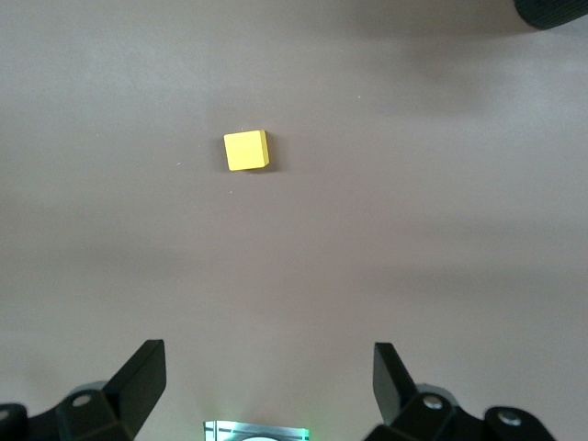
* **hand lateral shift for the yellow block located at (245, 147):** Left by 5.4 centimetres
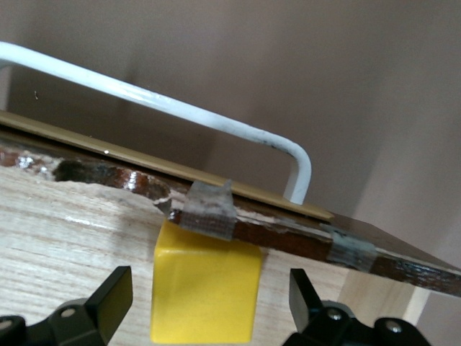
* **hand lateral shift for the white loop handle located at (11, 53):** Left by 8.4 centimetres
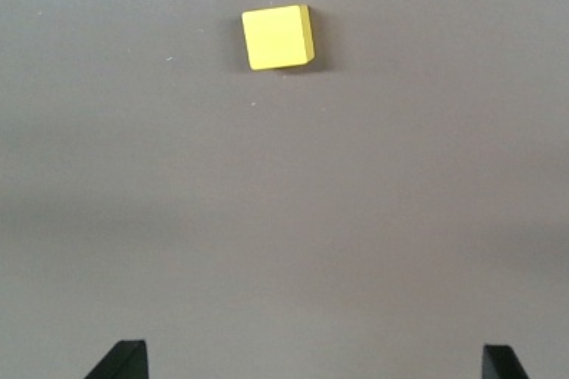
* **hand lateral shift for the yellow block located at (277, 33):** Left by 5.4 centimetres
